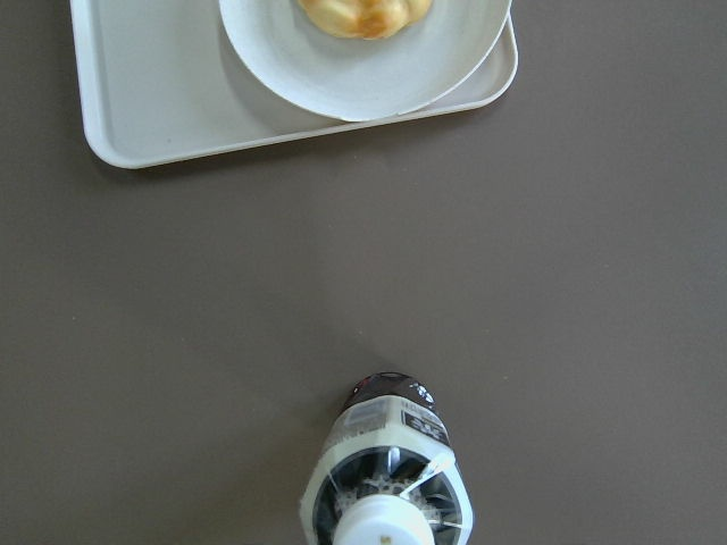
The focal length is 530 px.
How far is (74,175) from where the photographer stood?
15.04 inches

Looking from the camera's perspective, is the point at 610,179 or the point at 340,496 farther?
the point at 610,179

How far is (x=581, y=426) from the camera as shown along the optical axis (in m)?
0.349

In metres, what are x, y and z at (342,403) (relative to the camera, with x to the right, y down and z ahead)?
(-0.015, 0.091, 0.359)

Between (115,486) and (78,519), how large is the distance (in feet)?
0.113

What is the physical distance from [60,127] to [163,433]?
23.4 centimetres

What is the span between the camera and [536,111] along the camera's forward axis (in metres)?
0.366

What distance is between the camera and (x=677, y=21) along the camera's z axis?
14.40 inches

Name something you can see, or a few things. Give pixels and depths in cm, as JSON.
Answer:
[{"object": "tea", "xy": [386, 478], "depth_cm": 17.6}]

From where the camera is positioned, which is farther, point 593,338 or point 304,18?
point 304,18

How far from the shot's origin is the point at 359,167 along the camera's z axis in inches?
14.59

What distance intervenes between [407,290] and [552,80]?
0.587 ft

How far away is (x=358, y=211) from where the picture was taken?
1.209ft

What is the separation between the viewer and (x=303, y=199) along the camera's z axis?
0.371 meters

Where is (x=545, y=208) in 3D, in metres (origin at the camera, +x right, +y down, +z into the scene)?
(0.124, -0.043, 0.361)

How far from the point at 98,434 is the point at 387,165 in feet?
0.909

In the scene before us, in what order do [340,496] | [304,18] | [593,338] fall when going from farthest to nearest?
1. [304,18]
2. [593,338]
3. [340,496]

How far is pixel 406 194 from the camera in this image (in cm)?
36.7
